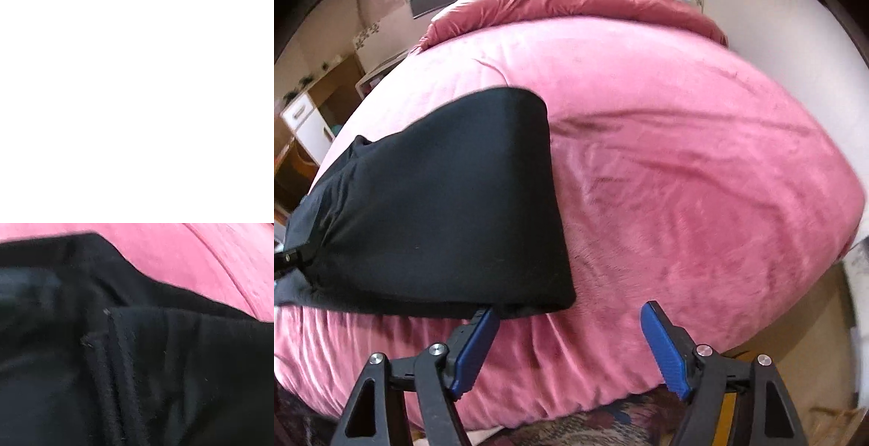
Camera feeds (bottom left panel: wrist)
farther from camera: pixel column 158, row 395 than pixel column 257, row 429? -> no
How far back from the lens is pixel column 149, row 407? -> 141 millimeters from the camera.
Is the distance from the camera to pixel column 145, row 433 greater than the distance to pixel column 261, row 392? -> no
